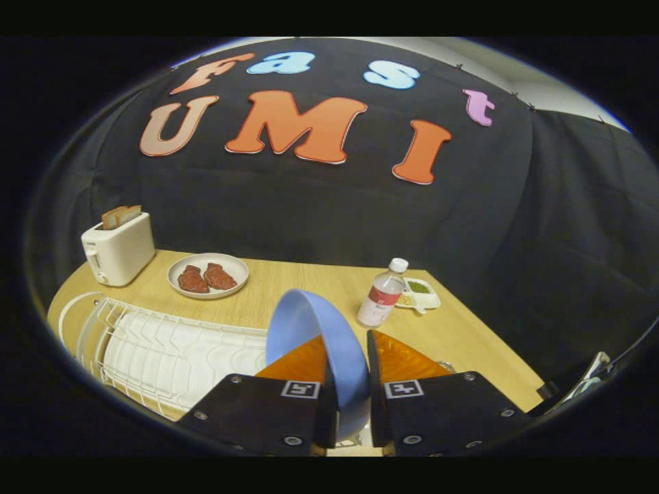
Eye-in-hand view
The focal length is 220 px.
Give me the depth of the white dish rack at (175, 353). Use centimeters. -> 25.8 cm.
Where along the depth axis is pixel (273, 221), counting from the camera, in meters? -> 0.632 m from the camera.
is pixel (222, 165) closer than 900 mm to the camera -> yes
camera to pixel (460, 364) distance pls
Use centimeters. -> The camera is 33.5 cm from pixel (460, 364).
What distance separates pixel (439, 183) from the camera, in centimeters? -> About 62.1 cm from the camera.
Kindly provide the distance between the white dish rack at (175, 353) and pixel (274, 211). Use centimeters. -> Close to 48.2 cm.
